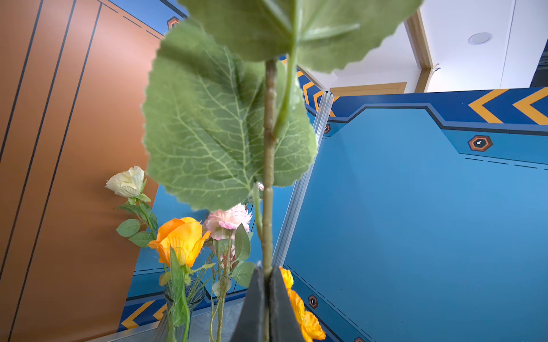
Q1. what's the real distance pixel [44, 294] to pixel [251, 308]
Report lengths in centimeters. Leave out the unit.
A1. 67.5

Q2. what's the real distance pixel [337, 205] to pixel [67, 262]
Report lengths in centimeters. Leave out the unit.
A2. 83.8

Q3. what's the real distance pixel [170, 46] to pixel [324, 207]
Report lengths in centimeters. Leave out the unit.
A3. 83.7

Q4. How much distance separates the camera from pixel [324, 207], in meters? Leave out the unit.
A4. 0.835

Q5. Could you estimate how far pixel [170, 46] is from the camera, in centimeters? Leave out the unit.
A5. 7.4

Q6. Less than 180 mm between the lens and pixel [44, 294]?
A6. no

